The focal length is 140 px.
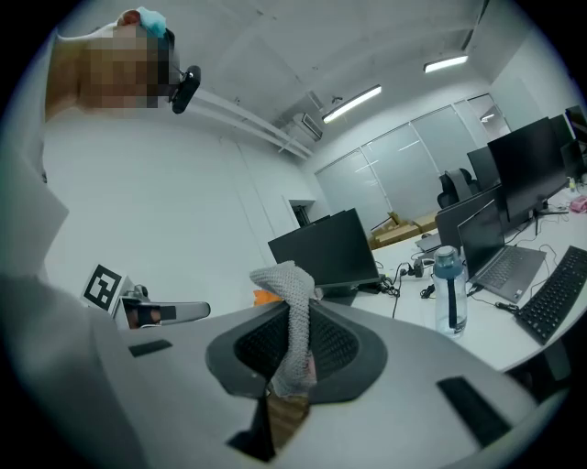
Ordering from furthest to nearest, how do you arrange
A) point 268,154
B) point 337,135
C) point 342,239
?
point 337,135, point 268,154, point 342,239

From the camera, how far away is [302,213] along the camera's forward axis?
125.22 inches

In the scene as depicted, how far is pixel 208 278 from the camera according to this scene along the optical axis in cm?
99.0

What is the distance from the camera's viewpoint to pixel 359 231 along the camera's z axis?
0.528 m

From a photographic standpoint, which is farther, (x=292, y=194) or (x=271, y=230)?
(x=292, y=194)

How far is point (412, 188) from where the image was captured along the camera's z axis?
2206 mm

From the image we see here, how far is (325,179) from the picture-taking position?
309.0 cm

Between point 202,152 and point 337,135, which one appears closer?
point 202,152

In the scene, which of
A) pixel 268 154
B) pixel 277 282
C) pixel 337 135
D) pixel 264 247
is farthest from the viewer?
pixel 337 135

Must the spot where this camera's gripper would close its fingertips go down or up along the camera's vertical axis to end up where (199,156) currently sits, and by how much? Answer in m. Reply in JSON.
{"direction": "up", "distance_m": 0.904}

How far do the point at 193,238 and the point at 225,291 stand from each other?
0.518m

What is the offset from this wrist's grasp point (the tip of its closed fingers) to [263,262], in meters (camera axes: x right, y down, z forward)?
(-0.347, 0.268, 1.376)

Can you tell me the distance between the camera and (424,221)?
1.887 metres

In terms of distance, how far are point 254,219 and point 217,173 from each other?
68.0 cm

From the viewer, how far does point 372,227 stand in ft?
9.142

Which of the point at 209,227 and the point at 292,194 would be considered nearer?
the point at 209,227

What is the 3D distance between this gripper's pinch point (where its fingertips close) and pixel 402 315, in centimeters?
53.8

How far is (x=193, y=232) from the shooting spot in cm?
100.8

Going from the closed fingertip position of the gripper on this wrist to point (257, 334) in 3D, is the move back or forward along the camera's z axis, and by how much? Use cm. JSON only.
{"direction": "back", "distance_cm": 3.9}

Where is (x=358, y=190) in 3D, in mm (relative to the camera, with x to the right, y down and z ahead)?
(1331, -906, 2781)

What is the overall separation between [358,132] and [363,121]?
0.942 feet

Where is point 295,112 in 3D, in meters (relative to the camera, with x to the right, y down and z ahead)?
(-0.007, -2.603, 2.441)

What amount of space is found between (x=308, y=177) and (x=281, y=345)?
350.0 cm

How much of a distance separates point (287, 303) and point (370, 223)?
3159 millimetres

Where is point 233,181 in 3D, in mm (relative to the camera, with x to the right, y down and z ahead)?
(-748, -614, 1529)

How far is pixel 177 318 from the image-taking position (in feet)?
0.470

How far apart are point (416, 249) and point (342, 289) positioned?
2.075 feet
